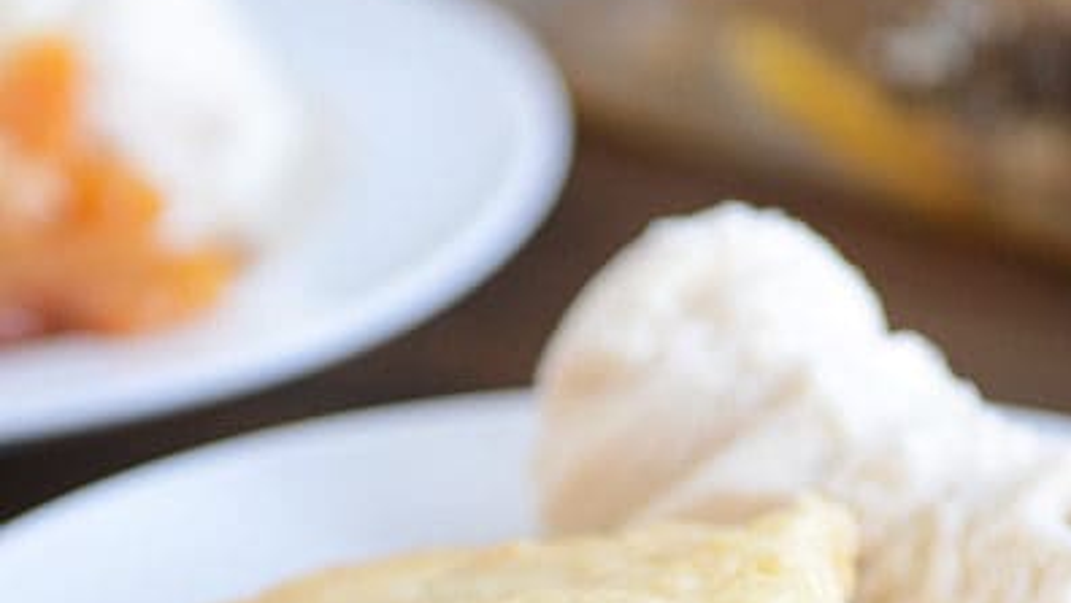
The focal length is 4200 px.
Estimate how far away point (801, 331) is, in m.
0.578
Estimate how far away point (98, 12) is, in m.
0.756
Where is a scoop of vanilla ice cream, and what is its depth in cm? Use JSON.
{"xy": [726, 377], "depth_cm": 57.5}
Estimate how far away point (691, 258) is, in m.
0.590
